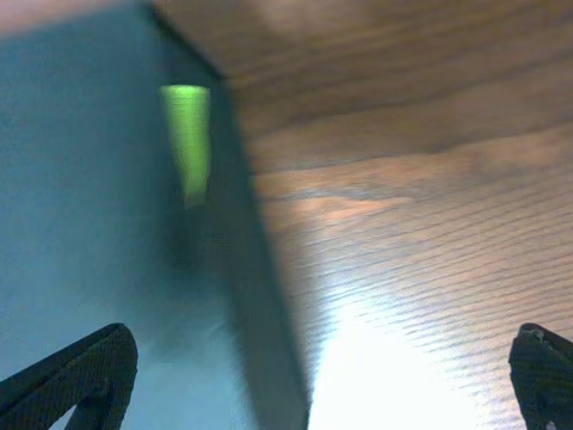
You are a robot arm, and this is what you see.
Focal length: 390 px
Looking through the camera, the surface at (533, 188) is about 0.182 meters away.
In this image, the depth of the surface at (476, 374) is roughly 0.189 meters.
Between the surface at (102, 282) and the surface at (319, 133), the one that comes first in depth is the surface at (102, 282).
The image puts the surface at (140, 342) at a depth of 0.129 meters.
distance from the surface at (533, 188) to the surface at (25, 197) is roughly 0.213 meters
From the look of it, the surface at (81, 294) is 0.132 meters from the camera.
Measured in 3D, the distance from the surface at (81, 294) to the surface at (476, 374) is 0.182 meters.
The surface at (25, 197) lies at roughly 0.133 meters from the camera.
